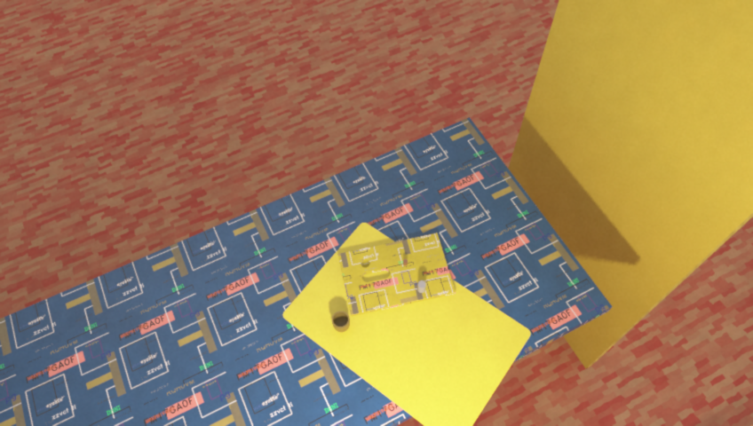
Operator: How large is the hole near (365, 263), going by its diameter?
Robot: 1.7 centimeters.
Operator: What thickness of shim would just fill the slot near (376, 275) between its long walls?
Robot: 2.1 centimeters.
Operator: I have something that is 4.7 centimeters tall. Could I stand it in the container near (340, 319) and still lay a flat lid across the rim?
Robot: No.
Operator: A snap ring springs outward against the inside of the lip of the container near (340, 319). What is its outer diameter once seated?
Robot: 2.7 centimeters.
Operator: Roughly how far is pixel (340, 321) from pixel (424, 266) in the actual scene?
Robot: 19.2 centimeters.
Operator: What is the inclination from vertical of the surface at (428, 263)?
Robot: 90 degrees.
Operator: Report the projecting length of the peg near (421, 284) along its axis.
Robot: 2.5 centimeters.
